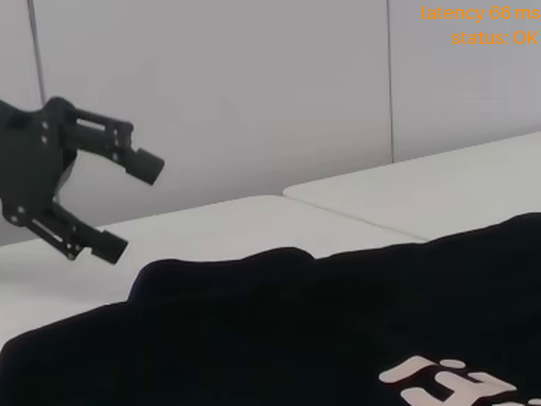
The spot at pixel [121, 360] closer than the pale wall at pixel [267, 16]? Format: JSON {"answer": true}
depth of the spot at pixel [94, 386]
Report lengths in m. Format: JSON {"answer_m": 0.473}
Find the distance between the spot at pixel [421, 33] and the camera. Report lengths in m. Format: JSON {"answer_m": 1.004}
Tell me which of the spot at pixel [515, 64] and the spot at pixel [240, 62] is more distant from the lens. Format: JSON {"answer": "spot at pixel [515, 64]"}
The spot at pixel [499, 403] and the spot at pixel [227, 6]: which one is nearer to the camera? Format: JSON {"answer": "spot at pixel [499, 403]"}
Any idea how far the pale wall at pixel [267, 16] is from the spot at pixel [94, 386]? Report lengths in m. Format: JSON {"answer_m": 0.538}
